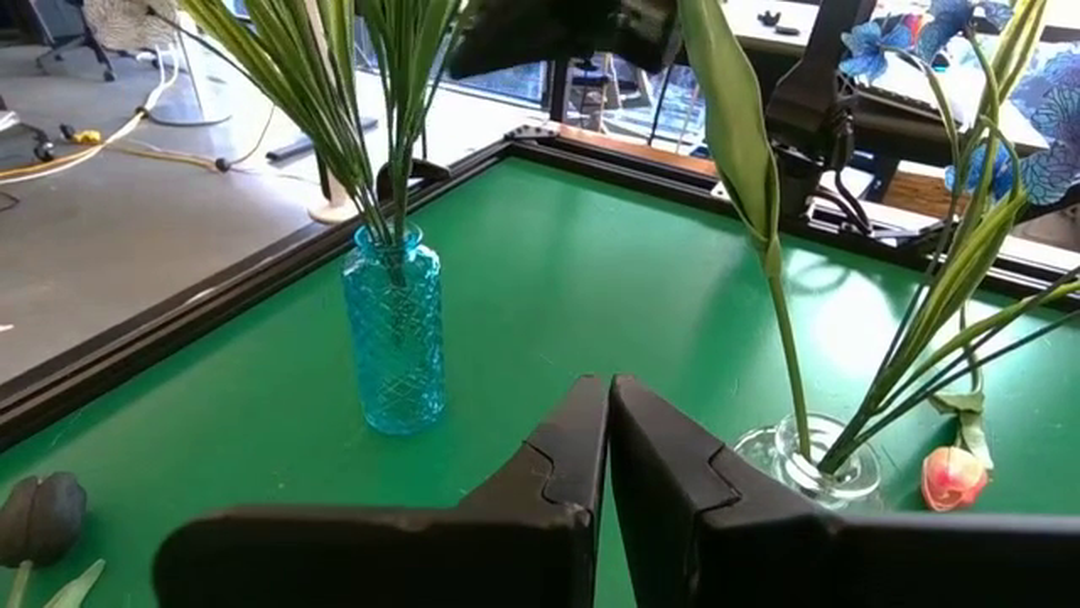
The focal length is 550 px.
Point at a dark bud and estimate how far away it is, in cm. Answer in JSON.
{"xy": [43, 509], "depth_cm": 26.0}
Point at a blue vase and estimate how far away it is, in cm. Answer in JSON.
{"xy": [388, 272], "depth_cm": 27.8}
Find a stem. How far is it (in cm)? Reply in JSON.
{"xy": [804, 433], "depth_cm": 24.3}
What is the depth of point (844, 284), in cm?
56.3
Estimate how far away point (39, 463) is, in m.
0.31
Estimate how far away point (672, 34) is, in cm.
24.4
